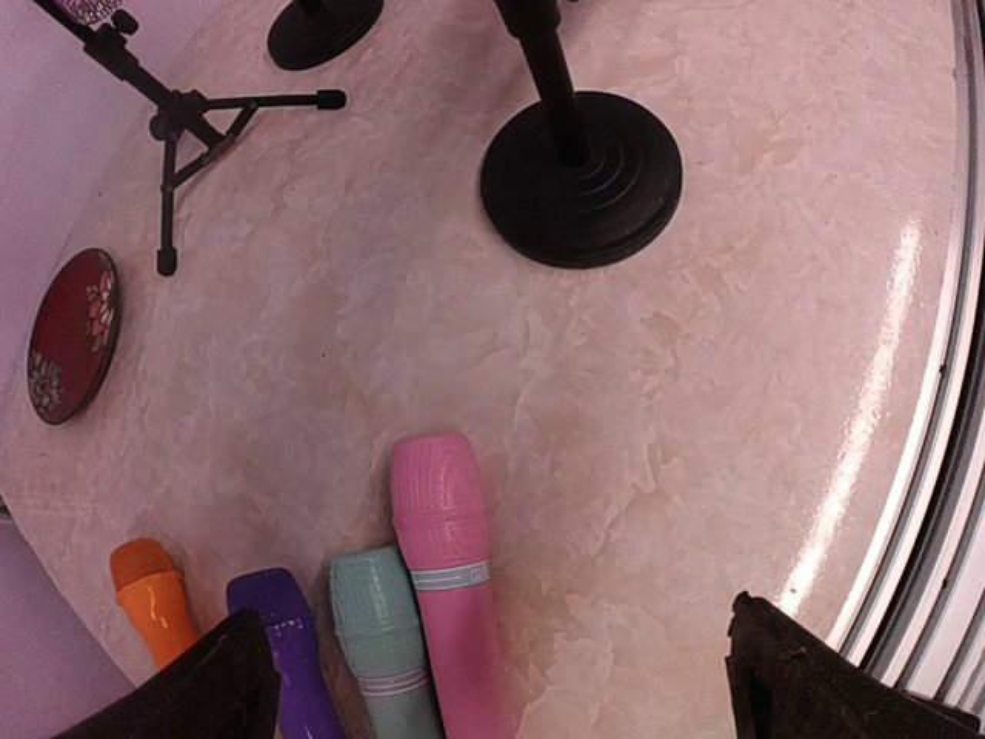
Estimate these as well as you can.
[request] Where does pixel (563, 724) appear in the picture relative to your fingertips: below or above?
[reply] Pixel (563, 724) appears below the fingertips in the picture.
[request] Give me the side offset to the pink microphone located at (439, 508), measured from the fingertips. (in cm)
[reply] The arm's lateral step to align the jaws with the pink microphone located at (439, 508) is 2.4 centimetres to the left.
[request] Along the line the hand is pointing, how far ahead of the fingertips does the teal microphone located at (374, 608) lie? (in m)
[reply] The fingertips would draw level with the teal microphone located at (374, 608) after a forward move of 0.094 metres.
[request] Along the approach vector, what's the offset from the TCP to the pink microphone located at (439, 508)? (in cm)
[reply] Only counting the approach direction, the pink microphone located at (439, 508) is forward of the fingertip plane by 11.8 centimetres.
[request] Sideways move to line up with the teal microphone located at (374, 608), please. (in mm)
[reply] The lateral move that lines the hand up with the teal microphone located at (374, 608) is 55 millimetres to the left.
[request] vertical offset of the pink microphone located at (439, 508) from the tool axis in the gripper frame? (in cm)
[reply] The up/down move of the end effector in its own frame that lines it up with the pink microphone located at (439, 508) is 6.8 centimetres down.
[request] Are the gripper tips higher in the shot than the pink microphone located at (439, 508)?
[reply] No.
